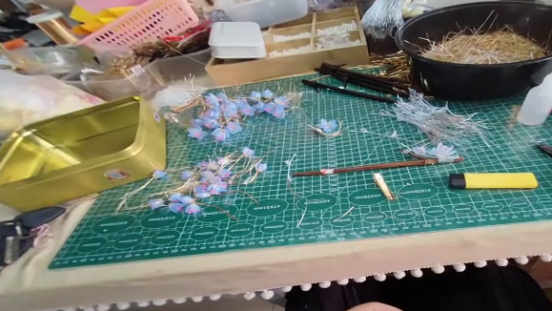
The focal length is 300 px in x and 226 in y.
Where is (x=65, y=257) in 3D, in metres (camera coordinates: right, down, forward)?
(-0.221, 0.149, 0.366)

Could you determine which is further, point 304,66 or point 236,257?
point 304,66

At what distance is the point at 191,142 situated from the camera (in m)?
0.498

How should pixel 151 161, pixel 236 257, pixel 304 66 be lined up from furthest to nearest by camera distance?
pixel 304 66
pixel 151 161
pixel 236 257

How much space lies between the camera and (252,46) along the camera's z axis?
56.5 centimetres

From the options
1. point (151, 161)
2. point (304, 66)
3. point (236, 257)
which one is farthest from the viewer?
point (304, 66)

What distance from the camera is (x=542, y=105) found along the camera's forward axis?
0.301m

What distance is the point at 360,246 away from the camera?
0.254 m

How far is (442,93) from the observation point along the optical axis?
1.357 ft

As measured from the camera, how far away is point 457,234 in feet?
0.744

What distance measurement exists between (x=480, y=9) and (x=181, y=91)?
0.536 meters

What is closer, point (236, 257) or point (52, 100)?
point (236, 257)

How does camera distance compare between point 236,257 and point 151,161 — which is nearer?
point 236,257

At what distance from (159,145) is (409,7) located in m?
0.462

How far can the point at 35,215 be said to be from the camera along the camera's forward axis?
0.422 metres

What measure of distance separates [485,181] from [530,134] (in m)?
0.120

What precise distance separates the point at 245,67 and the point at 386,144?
0.365m

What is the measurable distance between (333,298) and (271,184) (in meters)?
0.216

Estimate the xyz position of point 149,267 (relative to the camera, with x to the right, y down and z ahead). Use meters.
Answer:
(-0.121, 0.146, 0.309)

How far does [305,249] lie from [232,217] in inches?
3.99

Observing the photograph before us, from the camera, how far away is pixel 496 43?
0.424 m

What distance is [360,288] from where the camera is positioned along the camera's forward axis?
36.8cm

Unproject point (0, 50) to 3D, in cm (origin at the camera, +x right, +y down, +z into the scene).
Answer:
(-76.3, -37.6, 118.0)
